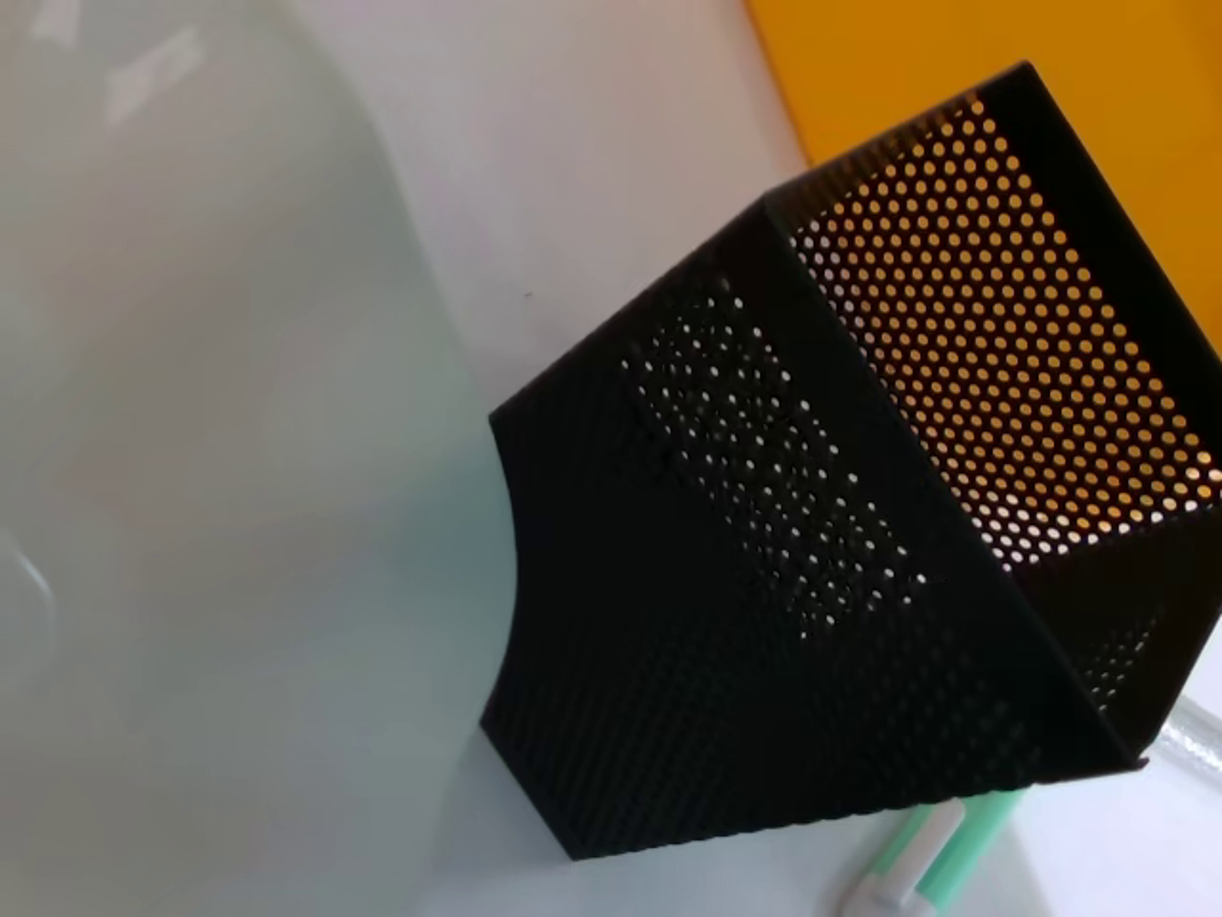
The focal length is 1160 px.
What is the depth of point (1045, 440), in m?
0.19
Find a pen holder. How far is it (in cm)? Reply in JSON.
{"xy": [860, 556], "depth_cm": 13.2}
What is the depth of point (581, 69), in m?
0.28
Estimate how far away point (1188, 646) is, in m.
0.14
